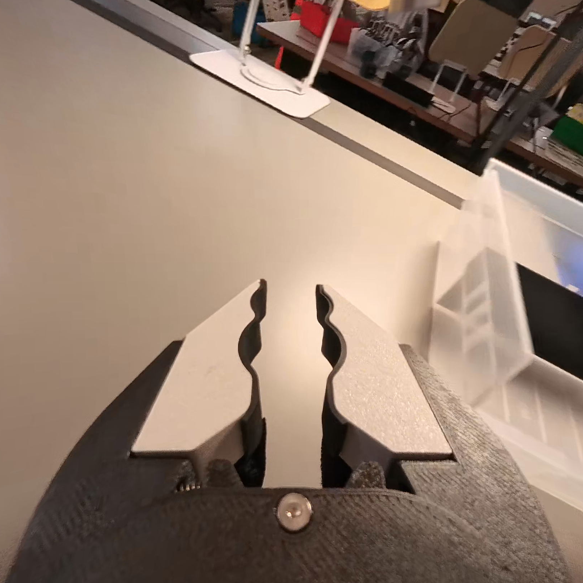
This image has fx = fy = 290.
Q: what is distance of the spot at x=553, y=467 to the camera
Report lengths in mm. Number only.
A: 170
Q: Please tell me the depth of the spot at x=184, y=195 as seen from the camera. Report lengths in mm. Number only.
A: 302
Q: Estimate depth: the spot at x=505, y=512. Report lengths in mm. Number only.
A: 51
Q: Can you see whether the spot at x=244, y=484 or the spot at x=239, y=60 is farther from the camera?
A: spot at x=239, y=60
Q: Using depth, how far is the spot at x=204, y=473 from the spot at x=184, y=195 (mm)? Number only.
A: 289
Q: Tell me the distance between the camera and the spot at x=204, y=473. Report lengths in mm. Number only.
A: 62
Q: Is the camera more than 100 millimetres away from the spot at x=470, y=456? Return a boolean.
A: false
